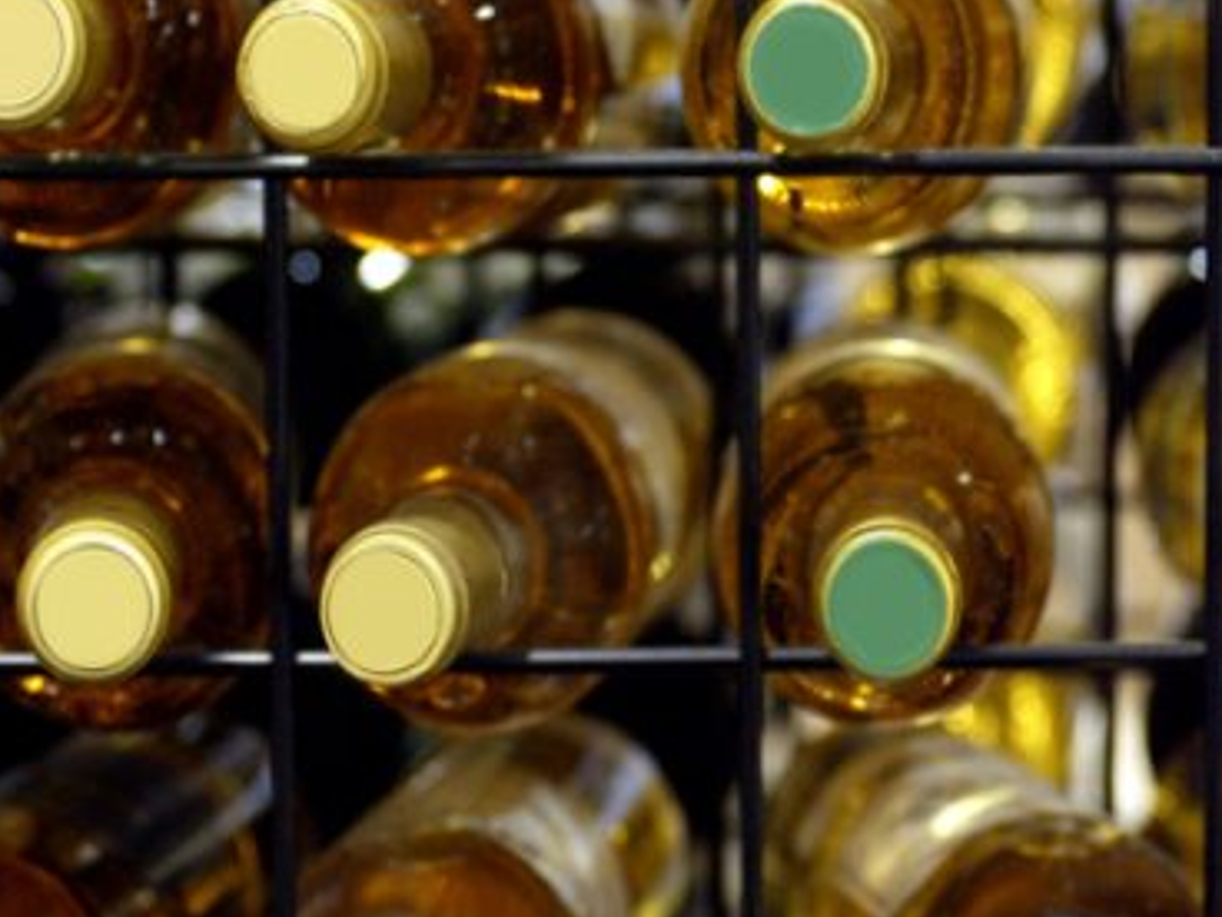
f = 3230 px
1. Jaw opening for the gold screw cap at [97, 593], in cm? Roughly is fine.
3 centimeters.
